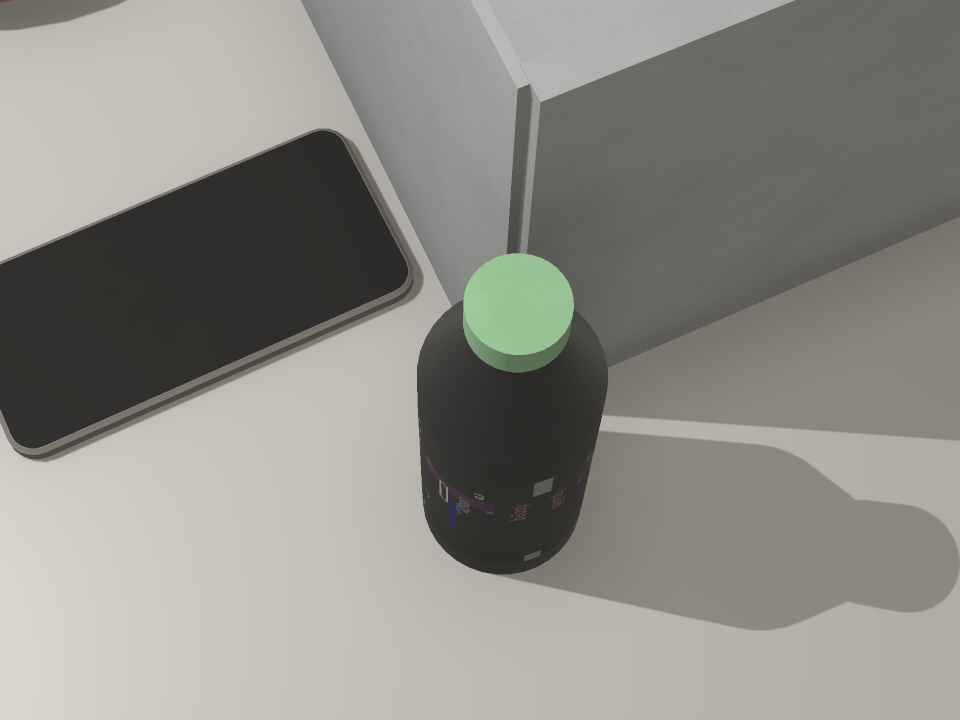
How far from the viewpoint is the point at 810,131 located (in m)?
0.558

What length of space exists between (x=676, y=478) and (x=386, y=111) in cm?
16.9

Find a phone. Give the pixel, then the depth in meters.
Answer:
(191, 290), 0.679 meters

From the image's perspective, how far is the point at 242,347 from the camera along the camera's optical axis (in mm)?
671

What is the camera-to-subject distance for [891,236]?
0.688 m

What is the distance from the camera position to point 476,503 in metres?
0.575

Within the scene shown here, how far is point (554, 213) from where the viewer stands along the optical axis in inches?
20.76

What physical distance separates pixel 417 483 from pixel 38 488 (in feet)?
0.449

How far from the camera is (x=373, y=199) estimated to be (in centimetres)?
69.3

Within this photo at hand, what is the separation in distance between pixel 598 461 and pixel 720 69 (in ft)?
0.692

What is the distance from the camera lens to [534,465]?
21.07 inches

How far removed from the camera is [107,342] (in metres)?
0.671

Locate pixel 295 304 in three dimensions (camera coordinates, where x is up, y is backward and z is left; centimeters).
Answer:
(2.1, -67.7, 6.9)

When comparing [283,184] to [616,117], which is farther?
[283,184]

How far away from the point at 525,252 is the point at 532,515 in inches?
3.56

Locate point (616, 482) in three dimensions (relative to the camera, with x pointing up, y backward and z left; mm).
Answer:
(-45, -662, -50)

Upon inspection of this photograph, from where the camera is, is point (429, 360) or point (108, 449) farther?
point (108, 449)
